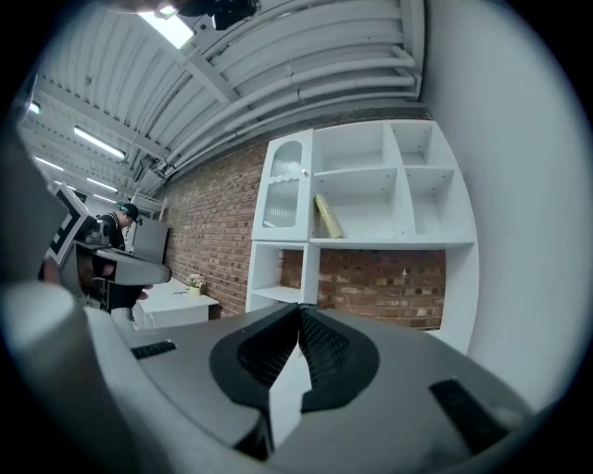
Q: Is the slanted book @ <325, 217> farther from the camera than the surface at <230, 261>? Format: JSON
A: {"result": false}
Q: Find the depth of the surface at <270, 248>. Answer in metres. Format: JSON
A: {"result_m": 0.799}
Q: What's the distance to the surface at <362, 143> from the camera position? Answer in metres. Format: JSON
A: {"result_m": 0.708}
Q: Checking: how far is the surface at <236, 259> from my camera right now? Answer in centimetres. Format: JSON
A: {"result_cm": 111.9}
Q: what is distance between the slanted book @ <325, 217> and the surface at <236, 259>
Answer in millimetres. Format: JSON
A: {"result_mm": 869}
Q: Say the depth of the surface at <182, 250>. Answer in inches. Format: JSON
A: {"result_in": 60.0}
